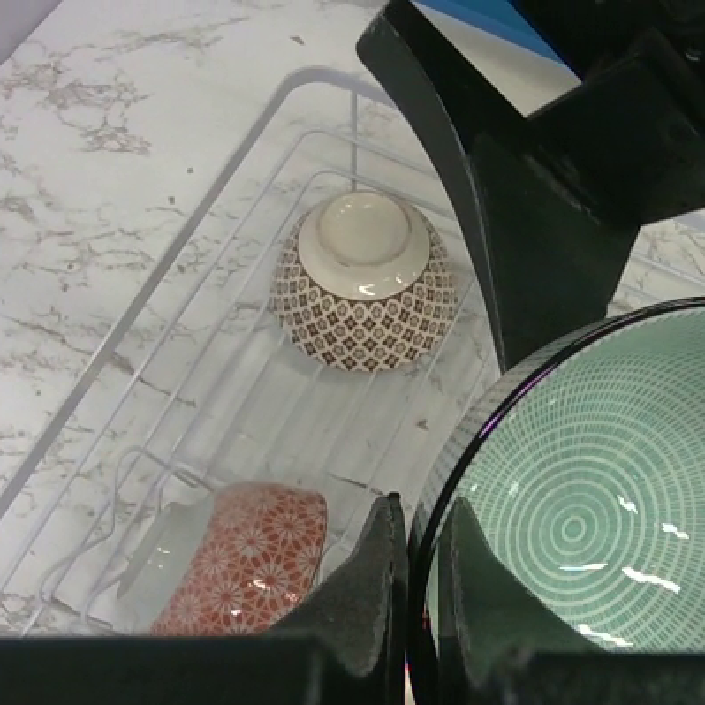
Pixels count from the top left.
Edge to edge, the beige lattice-patterned ceramic bowl at (x=364, y=295) spans 11 centimeters.
Between the green bowl at (x=635, y=476) and the beige lattice-patterned ceramic bowl at (x=364, y=295), the nearer to the camera turns out to be the green bowl.
